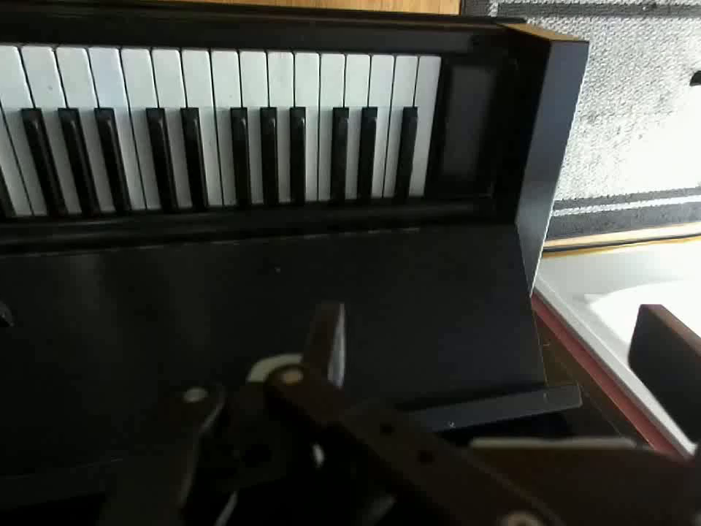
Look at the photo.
* **range to the spot at x=166, y=96:** 0.471 meters
* **camera depth of the black keys at x=269, y=153:** 0.506 meters
* **depth reading for the spot at x=597, y=123:** 1.442 meters
